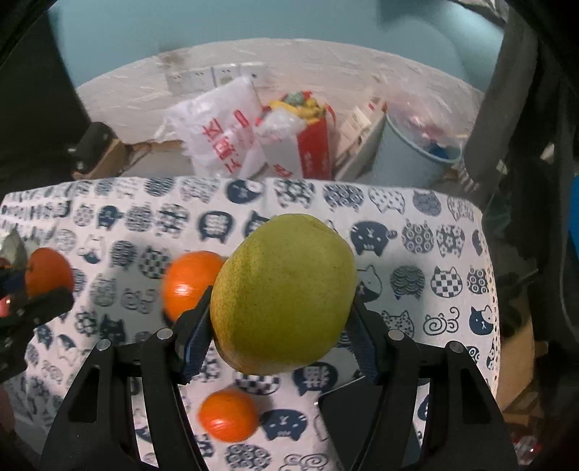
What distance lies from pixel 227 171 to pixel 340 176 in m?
0.35

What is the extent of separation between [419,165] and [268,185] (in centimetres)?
43.7

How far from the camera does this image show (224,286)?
8.3 cm

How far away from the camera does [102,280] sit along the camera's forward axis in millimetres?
192

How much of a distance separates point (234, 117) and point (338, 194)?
19.09 inches

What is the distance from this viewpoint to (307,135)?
47.9 cm

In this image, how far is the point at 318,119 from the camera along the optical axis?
486 mm

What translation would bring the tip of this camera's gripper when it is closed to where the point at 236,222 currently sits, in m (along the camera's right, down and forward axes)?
(-0.042, -0.048, 0.082)

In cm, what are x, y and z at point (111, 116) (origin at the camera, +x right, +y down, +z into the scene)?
(-71.8, -50.4, 64.5)

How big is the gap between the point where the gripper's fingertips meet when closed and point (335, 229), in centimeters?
10.4

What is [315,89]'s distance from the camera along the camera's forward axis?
0.56 metres

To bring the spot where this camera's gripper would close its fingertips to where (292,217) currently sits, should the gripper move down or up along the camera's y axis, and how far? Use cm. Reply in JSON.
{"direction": "up", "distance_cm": 4.3}

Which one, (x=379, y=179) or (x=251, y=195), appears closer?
(x=251, y=195)

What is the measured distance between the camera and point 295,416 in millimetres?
144

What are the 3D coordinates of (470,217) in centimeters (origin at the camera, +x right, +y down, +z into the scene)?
(22.4, -2.0, 19.0)

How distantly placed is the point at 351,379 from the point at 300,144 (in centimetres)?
46.6

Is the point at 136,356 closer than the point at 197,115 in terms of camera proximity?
Yes

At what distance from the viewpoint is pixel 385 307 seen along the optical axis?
0.606ft

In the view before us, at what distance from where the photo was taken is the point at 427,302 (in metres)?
0.18

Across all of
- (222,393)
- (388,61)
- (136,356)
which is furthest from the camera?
(388,61)

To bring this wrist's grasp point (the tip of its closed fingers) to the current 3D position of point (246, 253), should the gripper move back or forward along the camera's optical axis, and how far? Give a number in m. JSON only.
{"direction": "back", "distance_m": 0.047}

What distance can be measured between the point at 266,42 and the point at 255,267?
2.130ft

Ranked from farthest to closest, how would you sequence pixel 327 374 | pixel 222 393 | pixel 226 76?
pixel 226 76 > pixel 327 374 > pixel 222 393

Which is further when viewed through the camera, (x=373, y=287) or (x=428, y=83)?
(x=428, y=83)

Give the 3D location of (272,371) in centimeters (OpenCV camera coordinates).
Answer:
(-0.3, 5.6, 7.9)

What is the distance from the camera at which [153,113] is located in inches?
26.10

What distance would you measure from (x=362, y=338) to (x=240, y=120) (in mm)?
629
